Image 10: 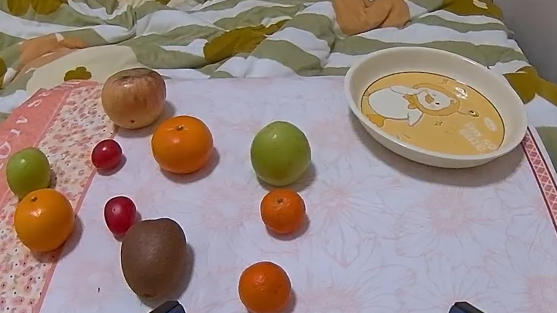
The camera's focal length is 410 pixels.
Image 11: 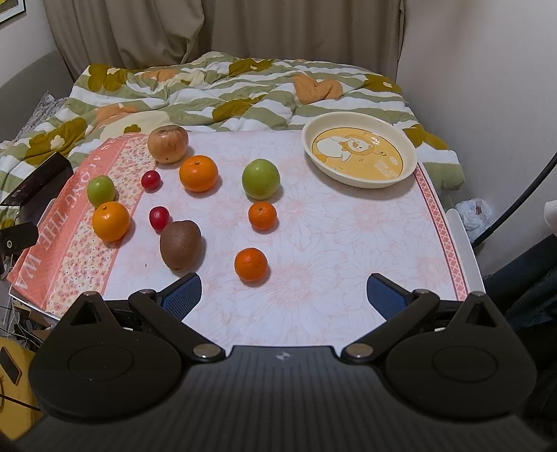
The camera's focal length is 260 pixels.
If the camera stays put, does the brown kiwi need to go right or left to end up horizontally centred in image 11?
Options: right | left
right
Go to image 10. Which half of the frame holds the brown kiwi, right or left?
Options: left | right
left
